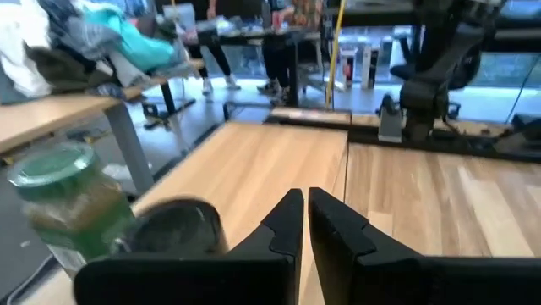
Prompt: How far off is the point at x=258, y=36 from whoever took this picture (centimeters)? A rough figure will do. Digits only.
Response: 197

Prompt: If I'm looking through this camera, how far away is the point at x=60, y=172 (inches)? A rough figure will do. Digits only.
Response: 6

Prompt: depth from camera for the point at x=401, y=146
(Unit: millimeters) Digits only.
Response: 645

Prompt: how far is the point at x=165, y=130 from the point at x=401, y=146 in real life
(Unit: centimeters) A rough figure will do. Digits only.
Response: 256

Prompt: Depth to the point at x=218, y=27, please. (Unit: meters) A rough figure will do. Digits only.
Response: 2.31

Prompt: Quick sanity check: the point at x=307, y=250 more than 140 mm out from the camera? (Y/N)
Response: Y

